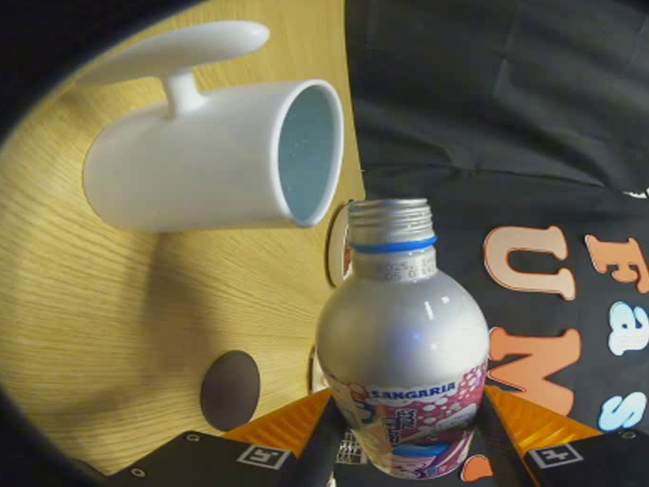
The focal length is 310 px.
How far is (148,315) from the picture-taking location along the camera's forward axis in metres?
0.153

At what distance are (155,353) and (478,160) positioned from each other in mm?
959

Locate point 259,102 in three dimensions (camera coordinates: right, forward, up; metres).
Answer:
(-0.022, 0.085, 0.049)

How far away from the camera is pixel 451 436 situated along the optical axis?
0.096 m

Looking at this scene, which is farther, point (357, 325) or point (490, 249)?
point (490, 249)

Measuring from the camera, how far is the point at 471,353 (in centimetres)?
8.9

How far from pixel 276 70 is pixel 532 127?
0.755 m

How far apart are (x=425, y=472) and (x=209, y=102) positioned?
0.201 meters

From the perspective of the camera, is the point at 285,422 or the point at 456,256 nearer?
the point at 285,422

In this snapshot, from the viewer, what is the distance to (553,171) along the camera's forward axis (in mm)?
794

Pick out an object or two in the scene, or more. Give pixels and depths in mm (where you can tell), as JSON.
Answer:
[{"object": "white cup", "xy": [205, 164], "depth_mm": 91}, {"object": "juice bottle", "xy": [402, 344], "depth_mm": 88}, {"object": "dark round coaster", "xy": [231, 389], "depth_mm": 236}, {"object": "wooden table", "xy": [102, 326]}]

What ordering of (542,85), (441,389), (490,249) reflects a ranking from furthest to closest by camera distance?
(490,249), (542,85), (441,389)

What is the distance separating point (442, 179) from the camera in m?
0.939

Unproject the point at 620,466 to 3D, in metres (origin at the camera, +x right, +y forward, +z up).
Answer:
(0.074, 0.029, -0.068)

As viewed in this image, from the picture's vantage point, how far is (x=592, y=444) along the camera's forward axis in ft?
0.150

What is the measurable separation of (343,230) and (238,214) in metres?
0.462

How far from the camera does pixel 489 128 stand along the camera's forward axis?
2.341ft

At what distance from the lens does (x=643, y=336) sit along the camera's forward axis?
551 mm
